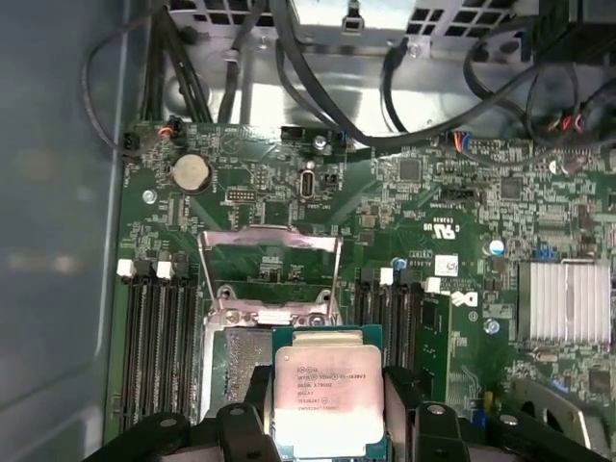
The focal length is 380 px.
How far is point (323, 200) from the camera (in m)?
0.216
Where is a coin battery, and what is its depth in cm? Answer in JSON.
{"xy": [191, 171], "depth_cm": 21.0}
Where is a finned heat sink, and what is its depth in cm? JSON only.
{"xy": [568, 303], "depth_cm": 20.3}
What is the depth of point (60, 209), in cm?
16.6
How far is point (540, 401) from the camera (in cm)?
16.5
